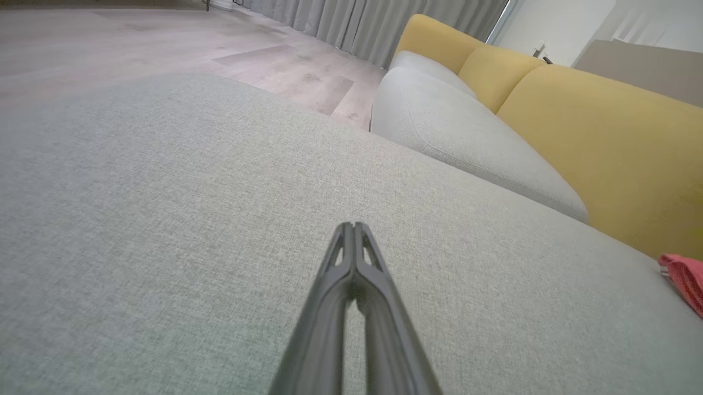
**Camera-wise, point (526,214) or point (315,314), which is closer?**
point (315,314)

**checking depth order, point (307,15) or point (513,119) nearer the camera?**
point (513,119)

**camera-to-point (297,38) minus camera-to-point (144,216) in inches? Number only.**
103.4

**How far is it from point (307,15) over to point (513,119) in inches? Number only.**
112.8

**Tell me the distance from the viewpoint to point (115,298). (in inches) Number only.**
4.9

